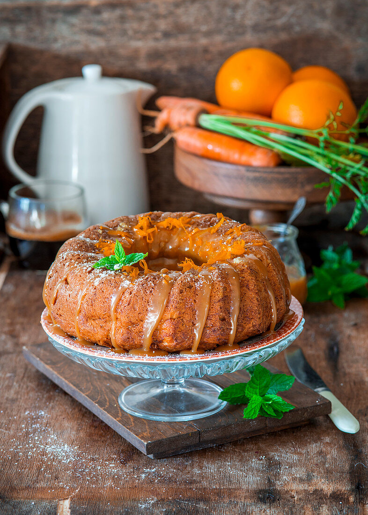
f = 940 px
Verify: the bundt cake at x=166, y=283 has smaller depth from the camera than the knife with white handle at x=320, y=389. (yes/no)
yes
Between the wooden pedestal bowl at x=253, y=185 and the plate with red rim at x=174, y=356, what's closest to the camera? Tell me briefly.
I'd say the plate with red rim.
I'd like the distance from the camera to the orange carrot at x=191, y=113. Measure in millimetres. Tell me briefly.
I'd say 1280 mm.
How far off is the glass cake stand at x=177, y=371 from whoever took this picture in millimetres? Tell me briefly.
About 830 mm from the camera.
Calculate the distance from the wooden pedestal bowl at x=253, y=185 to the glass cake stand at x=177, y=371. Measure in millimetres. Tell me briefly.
I'd say 401 mm.
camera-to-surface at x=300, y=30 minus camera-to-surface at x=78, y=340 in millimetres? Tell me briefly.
by 551 mm
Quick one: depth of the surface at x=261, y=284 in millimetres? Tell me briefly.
Estimated at 853 mm.
